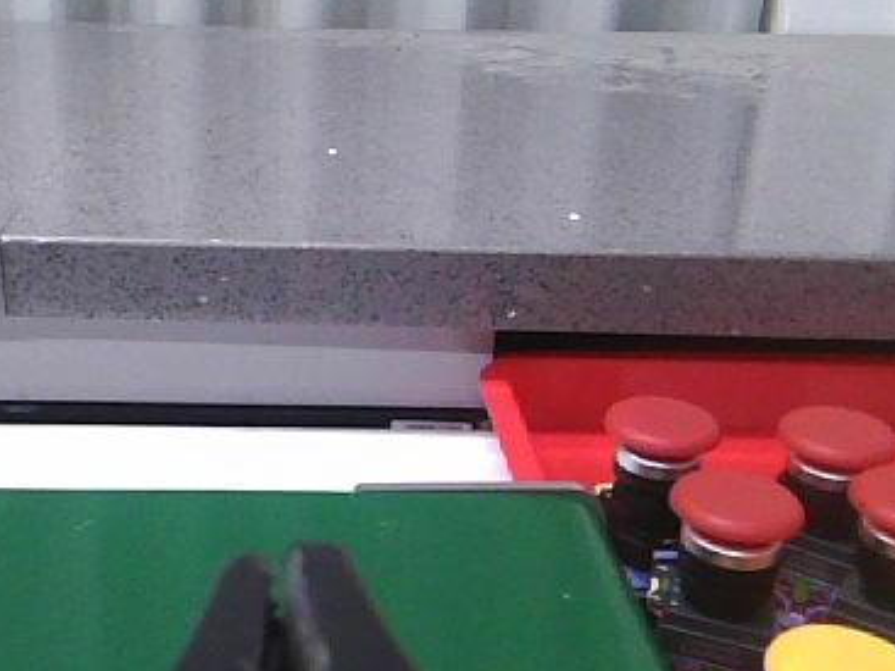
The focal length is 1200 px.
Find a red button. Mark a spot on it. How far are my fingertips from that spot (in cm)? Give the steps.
Where the fingertips would meet: pixel (306, 645), depth: about 11.7 cm
Red button: pixel (659, 428), depth: about 40.6 cm
Forward = object depth - fingertip depth = 40.6 - 11.7 = 28.9 cm
Right of the fingertips: about 12.6 cm
Down from the fingertips: about 0.6 cm
Distance = sqrt(forward^2 + right^2 + down^2) = sqrt(28.9^2 + 12.6^2 + 0.6^2) = 31.5 cm
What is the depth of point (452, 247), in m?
0.520
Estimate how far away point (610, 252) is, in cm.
51.7
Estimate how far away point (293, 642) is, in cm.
9.3
